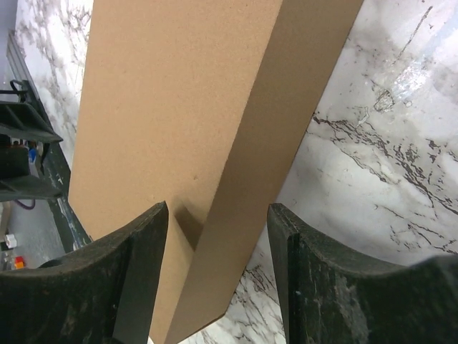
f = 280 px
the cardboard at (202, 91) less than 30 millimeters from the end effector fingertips No.
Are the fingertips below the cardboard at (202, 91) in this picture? Yes.
